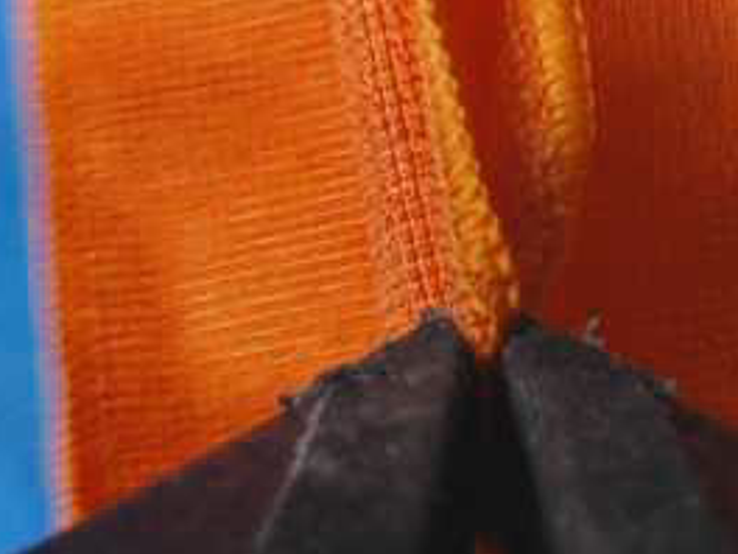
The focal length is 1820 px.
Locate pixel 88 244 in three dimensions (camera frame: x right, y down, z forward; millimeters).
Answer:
(-32, -4, 212)

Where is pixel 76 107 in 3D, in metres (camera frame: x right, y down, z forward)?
(-0.035, -0.020, 0.218)

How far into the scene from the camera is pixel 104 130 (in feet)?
0.709

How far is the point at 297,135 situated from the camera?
209 mm

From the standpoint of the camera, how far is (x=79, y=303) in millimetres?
211

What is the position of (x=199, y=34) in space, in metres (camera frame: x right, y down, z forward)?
(-0.020, -0.029, 0.217)

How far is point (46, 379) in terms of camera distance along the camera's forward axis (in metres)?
0.229

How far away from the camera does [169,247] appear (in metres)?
0.209

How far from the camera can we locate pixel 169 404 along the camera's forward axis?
8.03 inches

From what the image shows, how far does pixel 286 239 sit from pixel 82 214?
26 millimetres

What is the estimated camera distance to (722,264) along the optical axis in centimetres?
19.5

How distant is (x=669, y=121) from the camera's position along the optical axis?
19.9 cm

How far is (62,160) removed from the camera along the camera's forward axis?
217 millimetres
